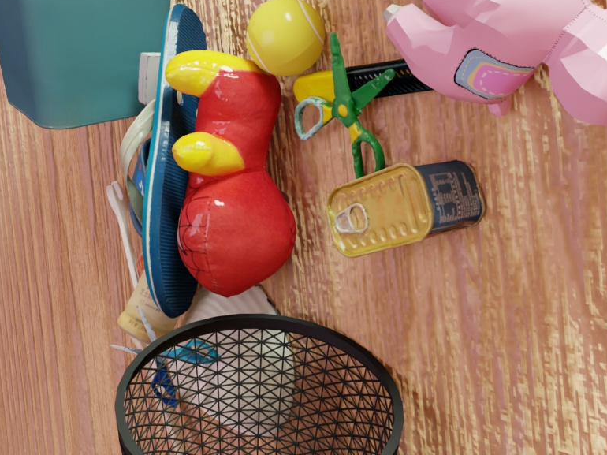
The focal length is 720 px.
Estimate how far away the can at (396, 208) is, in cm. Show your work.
Opposite edges: (329, 225), (477, 182)
Actual span parallel to the image plane ~ 11.1 cm
Span in the image = sqrt((477 - 329)**2 + (225 - 182)**2) = 154 px
Depth = focal length * actual span / span in the image = 720 * 11.1 / 154 = 51.9 cm
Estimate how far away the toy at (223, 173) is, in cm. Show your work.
Opposite edges: (221, 52), (240, 293)
Actual span parallel to the image plane ~ 21.4 cm
Span in the image = sqrt((240 - 221)**2 + (293 - 52)**2) = 242 px
Depth = focal length * actual span / span in the image = 720 * 21.4 / 242 = 63.7 cm
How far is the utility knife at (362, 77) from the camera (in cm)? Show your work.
Opposite edges: (293, 92), (413, 75)
Actual span parallel to the image plane ~ 9.3 cm
Span in the image = sqrt((413 - 293)**2 + (92 - 75)**2) = 121 px
Depth = focal length * actual span / span in the image = 720 * 9.3 / 121 = 55.3 cm
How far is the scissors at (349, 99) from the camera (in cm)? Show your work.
Opposite edges: (293, 87), (384, 151)
Actual span parallel to the image plane ~ 8.8 cm
Span in the image = sqrt((384 - 293)**2 + (151 - 87)**2) = 111 px
Depth = focal length * actual span / span in the image = 720 * 8.8 / 111 = 57.1 cm
